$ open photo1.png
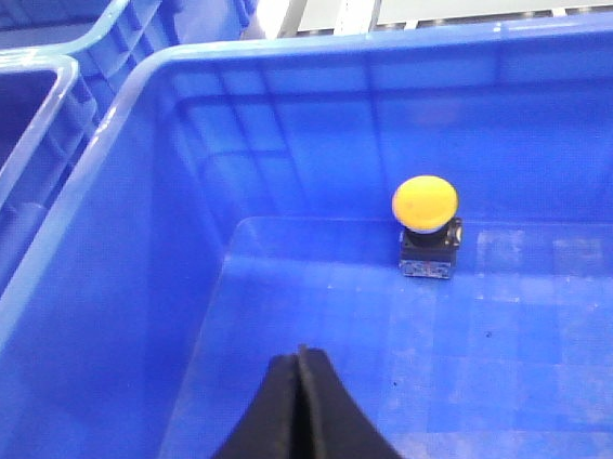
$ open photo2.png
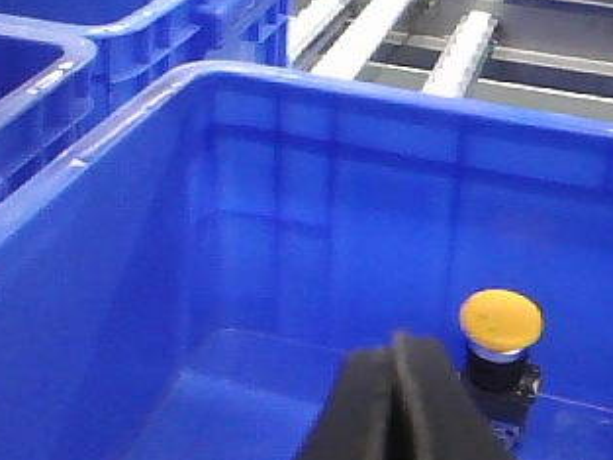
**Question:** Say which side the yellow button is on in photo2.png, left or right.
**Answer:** right

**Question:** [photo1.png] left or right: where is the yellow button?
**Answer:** right

